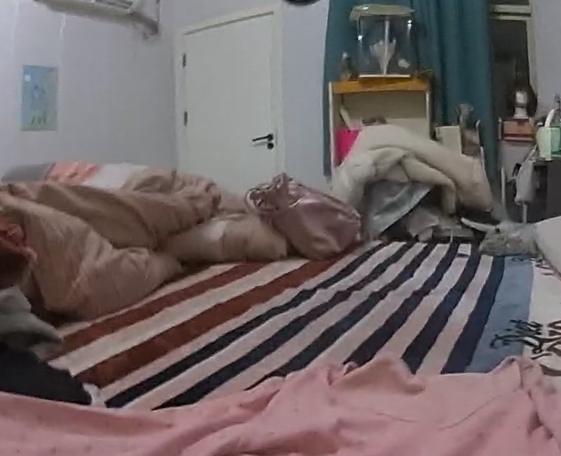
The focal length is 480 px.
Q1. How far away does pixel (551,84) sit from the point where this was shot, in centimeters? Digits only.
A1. 269.5

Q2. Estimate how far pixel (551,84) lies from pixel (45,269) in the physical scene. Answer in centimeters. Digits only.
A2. 306.1

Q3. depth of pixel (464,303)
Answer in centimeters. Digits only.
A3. 80.4

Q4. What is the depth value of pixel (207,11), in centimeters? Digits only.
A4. 362.8

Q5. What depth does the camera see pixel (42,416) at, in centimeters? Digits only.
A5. 33.2

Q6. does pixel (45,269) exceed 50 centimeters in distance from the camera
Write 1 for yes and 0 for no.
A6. 1

